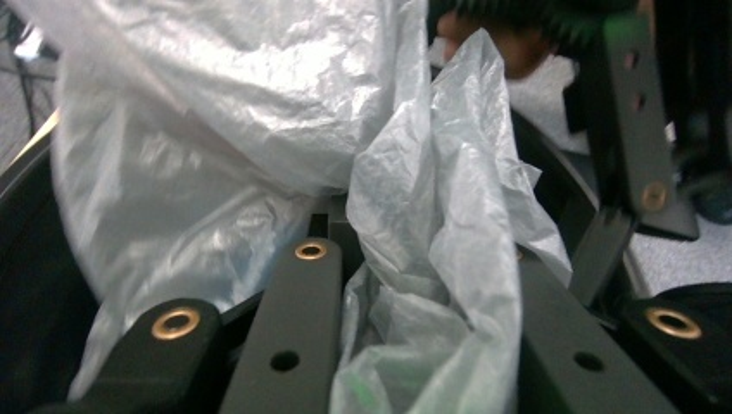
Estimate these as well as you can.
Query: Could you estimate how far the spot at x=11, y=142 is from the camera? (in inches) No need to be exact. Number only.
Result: 47
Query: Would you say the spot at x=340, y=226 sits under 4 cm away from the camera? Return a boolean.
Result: false
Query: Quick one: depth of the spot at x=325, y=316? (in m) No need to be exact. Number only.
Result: 0.06
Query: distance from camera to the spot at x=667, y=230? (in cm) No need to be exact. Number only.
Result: 44
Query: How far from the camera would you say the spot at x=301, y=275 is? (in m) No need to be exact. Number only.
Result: 0.07
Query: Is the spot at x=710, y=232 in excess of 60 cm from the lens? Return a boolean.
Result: true
